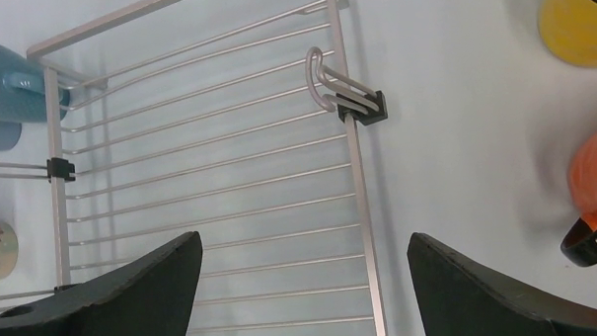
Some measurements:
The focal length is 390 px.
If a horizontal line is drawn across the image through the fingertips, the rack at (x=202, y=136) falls above it.
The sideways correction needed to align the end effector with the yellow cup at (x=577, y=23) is 17.5cm to the right.
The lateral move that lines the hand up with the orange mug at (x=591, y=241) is 16.9cm to the right.
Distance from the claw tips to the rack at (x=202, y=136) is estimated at 28.2cm.
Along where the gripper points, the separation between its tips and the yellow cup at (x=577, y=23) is 16.1cm.
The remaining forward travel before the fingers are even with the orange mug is 4.1cm.
